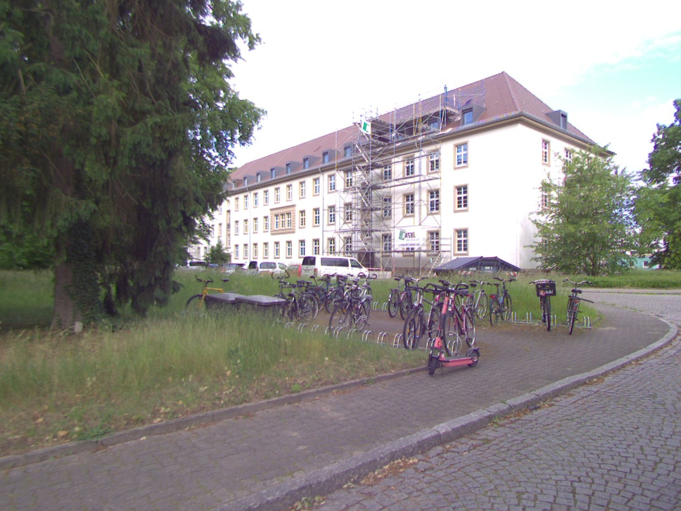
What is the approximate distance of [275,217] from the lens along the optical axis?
60867 mm

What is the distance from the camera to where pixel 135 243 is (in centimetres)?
1036

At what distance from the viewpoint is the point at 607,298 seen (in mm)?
18680

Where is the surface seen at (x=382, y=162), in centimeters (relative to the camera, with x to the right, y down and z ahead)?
(394, -837, 4260)

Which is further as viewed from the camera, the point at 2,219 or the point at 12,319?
the point at 12,319

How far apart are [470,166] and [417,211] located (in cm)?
643

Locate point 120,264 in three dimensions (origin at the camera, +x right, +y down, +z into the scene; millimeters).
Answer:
(-4885, 186, 10397)

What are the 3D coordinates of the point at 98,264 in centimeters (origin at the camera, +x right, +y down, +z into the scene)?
(-529, 18, 1025)

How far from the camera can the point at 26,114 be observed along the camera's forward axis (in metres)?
5.86

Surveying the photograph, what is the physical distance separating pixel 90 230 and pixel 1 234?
310 centimetres

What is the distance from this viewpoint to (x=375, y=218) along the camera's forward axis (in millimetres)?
45455

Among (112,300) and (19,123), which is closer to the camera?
(19,123)

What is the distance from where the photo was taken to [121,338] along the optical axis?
7873 millimetres

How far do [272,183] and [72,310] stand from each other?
5360cm

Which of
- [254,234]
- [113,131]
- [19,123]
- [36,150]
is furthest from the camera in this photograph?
[254,234]

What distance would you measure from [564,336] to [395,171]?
35512mm

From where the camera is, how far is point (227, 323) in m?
7.31

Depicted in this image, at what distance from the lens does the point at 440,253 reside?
37.8 metres

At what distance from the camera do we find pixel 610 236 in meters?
27.7

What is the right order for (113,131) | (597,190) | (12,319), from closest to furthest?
(113,131) < (12,319) < (597,190)

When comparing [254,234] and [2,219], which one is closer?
[2,219]

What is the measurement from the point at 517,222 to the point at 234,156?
20.6m

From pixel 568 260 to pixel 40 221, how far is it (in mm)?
29053
